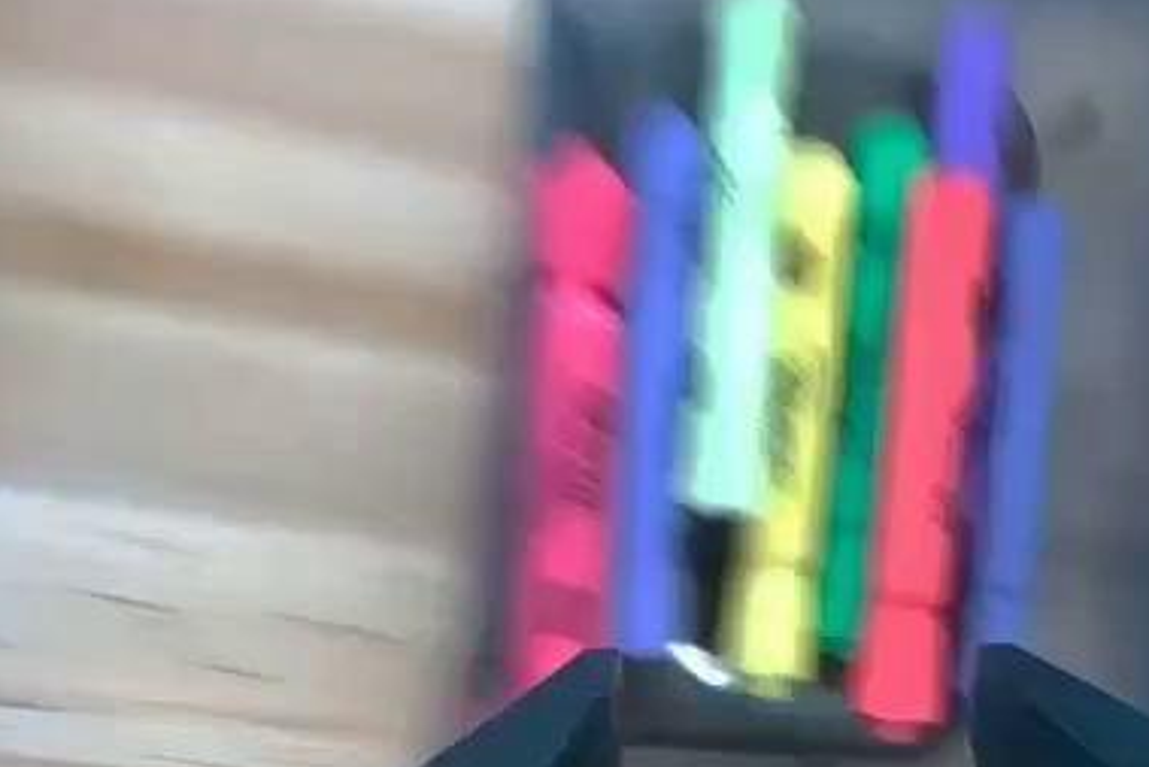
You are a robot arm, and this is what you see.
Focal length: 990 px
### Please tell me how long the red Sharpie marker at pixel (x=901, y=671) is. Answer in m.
0.12 metres

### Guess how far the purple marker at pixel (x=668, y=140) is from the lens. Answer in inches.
8 inches

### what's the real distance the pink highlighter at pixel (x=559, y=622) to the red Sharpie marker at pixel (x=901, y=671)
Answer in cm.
7 centimetres

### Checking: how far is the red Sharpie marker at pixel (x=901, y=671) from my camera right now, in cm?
21 centimetres

